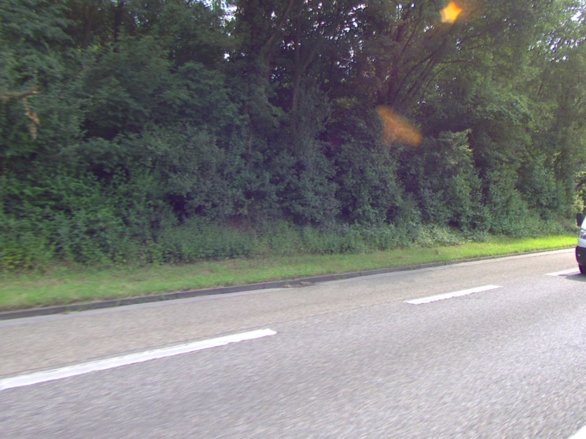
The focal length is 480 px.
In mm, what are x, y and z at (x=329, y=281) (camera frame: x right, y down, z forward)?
(784, 1300, 10558)

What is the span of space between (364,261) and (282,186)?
5.94 meters

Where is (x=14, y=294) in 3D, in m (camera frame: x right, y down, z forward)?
(-4.31, 1.11, 7.41)

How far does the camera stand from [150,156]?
11924 millimetres

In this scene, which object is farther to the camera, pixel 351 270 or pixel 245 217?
pixel 245 217

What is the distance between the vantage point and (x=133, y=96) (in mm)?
12909

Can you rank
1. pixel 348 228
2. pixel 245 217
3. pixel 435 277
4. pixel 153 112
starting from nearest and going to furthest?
pixel 435 277, pixel 153 112, pixel 245 217, pixel 348 228

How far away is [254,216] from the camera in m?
15.3

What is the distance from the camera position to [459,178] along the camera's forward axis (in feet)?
71.8

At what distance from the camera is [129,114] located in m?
12.2

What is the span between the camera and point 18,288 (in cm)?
808

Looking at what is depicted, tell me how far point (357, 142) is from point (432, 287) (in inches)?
357

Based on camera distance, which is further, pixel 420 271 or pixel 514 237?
pixel 514 237

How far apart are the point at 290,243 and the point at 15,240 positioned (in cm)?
706

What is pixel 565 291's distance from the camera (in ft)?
30.5

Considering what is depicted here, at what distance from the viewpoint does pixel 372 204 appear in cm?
1888

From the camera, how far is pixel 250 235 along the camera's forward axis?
14268 millimetres

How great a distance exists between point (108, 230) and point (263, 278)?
11.7 ft

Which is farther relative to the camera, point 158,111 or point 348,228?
point 348,228

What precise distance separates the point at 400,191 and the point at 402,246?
9.83ft

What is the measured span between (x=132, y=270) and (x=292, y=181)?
6.93 metres

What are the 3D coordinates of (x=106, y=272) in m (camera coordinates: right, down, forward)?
(-3.79, 1.04, 9.73)

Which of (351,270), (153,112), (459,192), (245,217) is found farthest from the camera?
(459,192)
